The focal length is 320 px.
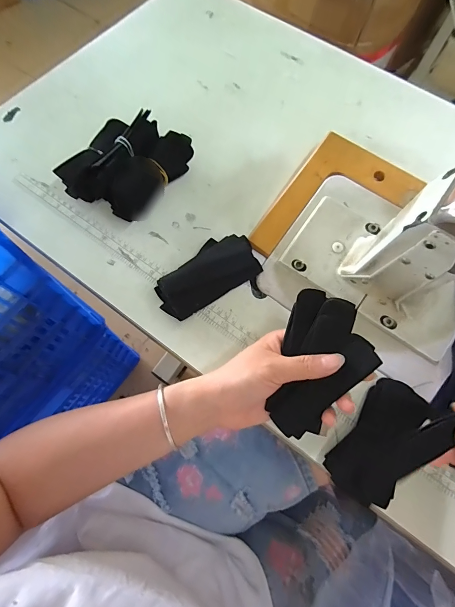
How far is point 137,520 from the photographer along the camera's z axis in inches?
14.03

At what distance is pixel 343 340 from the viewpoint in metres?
0.278

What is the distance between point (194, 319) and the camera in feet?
1.174

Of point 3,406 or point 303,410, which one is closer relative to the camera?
point 303,410

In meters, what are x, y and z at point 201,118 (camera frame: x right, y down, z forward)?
(-0.037, -0.264, 0.458)

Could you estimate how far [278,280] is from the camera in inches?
14.69

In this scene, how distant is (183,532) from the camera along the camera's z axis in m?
0.361

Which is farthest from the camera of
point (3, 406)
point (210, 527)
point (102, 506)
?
point (3, 406)

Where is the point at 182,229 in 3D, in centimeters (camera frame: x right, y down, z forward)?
(-5.7, -9.3, 39.9)

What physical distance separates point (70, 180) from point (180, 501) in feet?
1.365

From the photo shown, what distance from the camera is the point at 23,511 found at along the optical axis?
11.38 inches

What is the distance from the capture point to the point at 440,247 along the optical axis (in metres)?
0.218

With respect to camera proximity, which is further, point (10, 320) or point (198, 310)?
point (10, 320)

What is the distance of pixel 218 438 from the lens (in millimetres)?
422

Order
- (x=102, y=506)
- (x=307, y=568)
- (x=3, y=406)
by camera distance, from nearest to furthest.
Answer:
1. (x=102, y=506)
2. (x=307, y=568)
3. (x=3, y=406)

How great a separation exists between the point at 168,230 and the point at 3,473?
0.298 m

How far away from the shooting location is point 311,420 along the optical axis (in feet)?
0.950

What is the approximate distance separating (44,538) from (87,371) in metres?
0.466

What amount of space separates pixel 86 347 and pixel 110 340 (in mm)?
125

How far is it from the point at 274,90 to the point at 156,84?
0.175 meters

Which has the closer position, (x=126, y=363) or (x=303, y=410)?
(x=303, y=410)

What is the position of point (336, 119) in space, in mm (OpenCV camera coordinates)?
(159, -269, 469)

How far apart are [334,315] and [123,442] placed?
0.218 m
